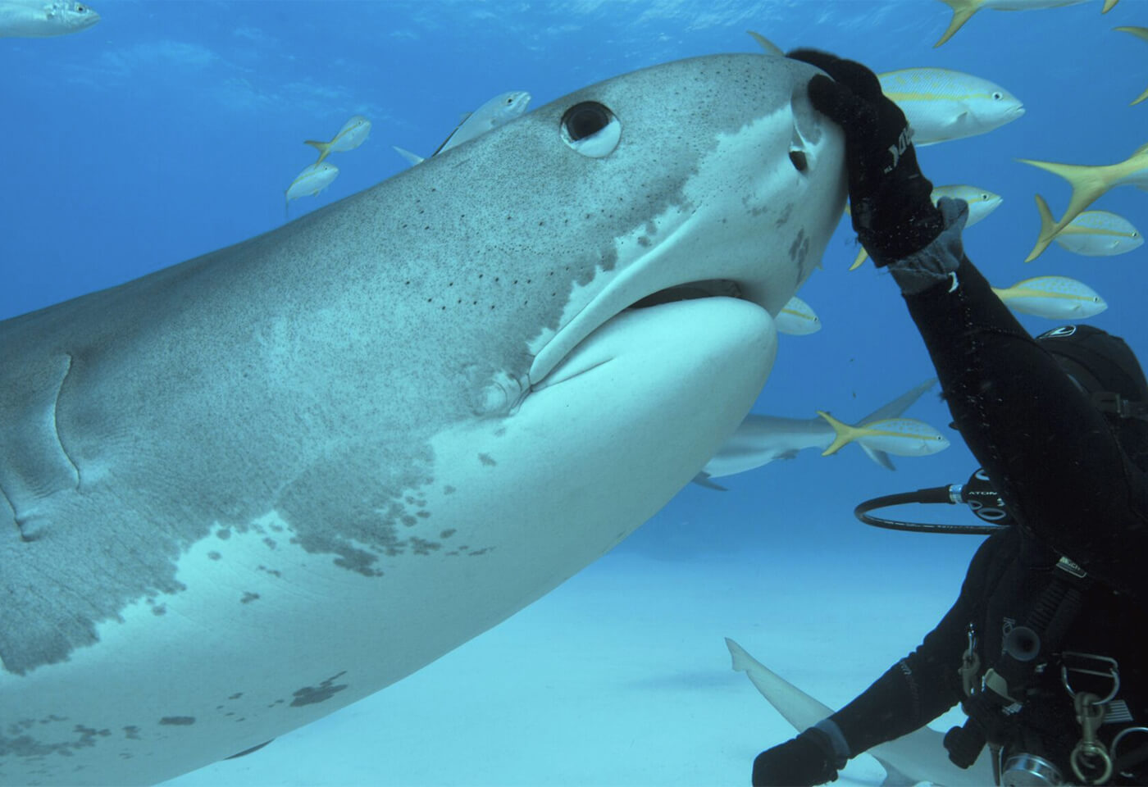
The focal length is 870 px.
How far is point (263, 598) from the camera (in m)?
0.695
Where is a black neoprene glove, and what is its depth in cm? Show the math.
Pixel: (876, 160)
Edge pixels: (823, 52), (913, 252)
Size in pixels = √((913 − 823)² + (252 − 52)²) = 219 px
Physical size ≈ 17.4 cm
Depth = focal length × physical size / size in pixels = 870 × 17.4 / 219 = 69.1 cm
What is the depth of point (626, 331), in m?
0.649
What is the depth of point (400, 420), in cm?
64.8
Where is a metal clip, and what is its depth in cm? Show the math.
Pixel: (970, 664)
Edge pixels: (968, 695), (972, 624)
Size in pixels = √((972 − 968)² + (695 − 624)²) = 71 px
Physical size ≈ 9.5 cm
Depth = focal length × physical size / size in pixels = 870 × 9.5 / 71 = 116.4 cm
